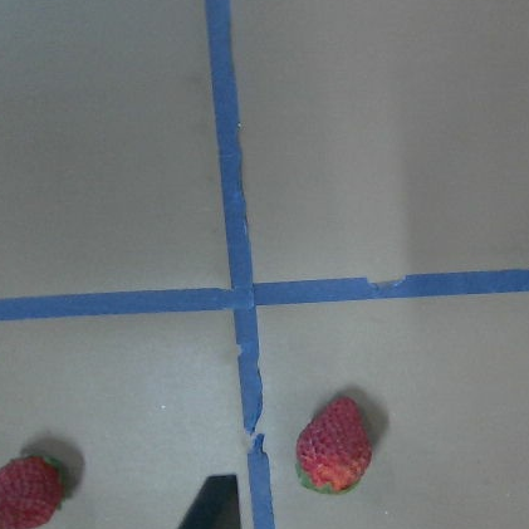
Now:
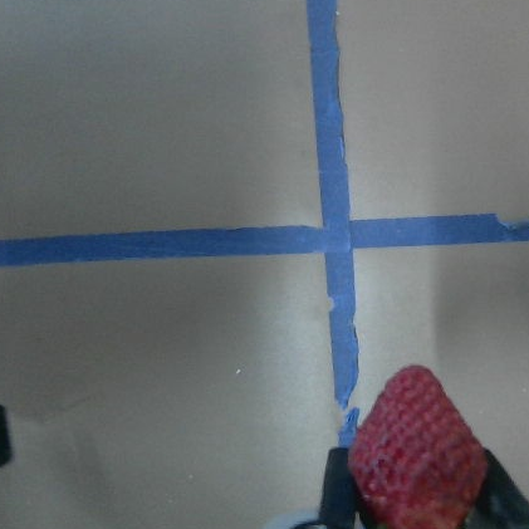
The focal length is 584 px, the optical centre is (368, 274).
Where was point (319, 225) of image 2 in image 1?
[228, 287]
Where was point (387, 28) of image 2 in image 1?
[278, 137]
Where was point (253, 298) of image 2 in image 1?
[175, 346]
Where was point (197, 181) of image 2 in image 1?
[128, 253]
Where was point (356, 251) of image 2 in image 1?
[258, 308]
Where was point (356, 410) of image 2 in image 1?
[261, 435]
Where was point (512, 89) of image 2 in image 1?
[373, 184]
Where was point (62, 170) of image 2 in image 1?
[14, 244]
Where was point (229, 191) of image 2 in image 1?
[154, 261]
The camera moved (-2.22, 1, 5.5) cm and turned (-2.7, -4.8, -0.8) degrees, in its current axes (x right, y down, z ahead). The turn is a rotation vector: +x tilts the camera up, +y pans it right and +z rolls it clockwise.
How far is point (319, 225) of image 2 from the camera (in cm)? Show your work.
Same point in image 1: (228, 287)
Lens distortion: small
Corrected for the turn = (228, 287) rotated by (2.7, 4.8, 0.8) degrees = (279, 258)
Parallax in x = 279 - 319 = -40 px
Pixels from centre = 279 - 368 = -89 px
Depth = (focal length * move right - pixels from centre * move ahead) / parallax = (584 * (-2.22) - (-89) * 5.5) / (-40) = (-1296.48 - (-489.5)) / (-40) = -806.98 / (-40) = 20.2 cm
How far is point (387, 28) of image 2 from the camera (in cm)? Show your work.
Same point in image 1: (278, 137)
Lens distortion: small
Corrected for the turn = (278, 137) rotated by (2.7, 4.8, 0.8) degrees = (329, 108)
Parallax in y = 108 - 28 = 80 px
Pixels from centre = 108 - 274 = -166 px
Depth = (focal length * move down - pixels from centre * move ahead) / parallax = (584 * 1 - (-166) * 5.5) / 80 = (584 - (-913)) / 80 = 1497 / 80 = 18.7 cm
